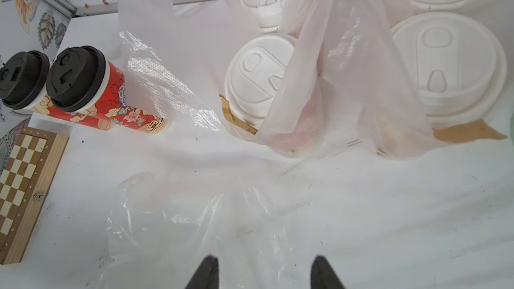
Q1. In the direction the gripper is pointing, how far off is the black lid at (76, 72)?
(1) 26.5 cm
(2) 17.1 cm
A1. (1) 26.5 cm

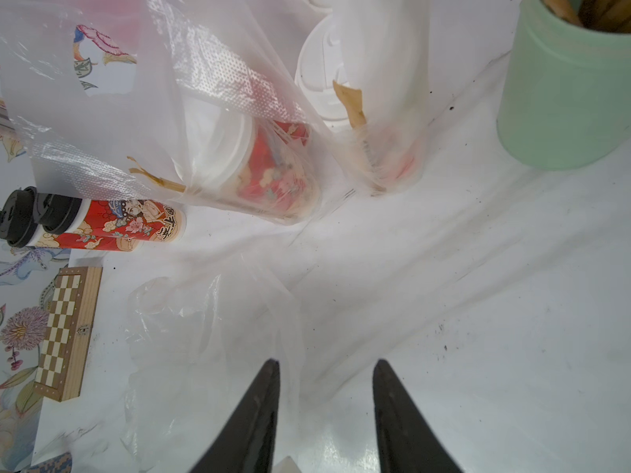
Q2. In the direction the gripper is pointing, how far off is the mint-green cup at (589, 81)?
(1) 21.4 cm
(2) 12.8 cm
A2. (2) 12.8 cm

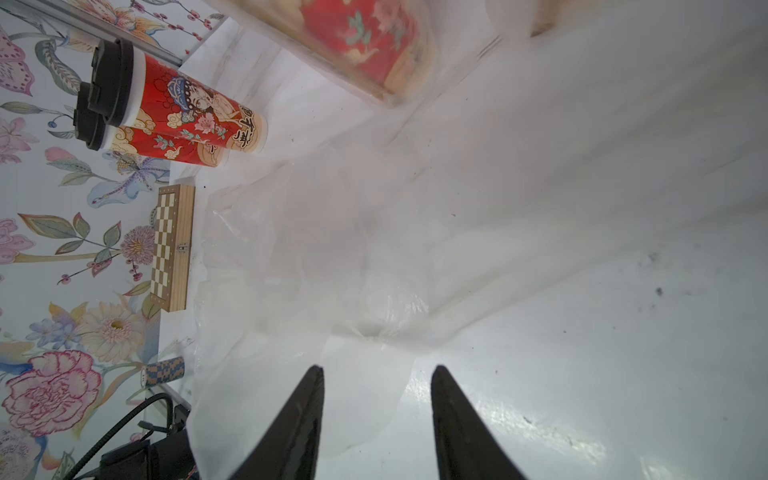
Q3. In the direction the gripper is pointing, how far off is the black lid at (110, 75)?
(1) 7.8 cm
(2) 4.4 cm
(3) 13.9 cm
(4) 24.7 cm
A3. (4) 24.7 cm

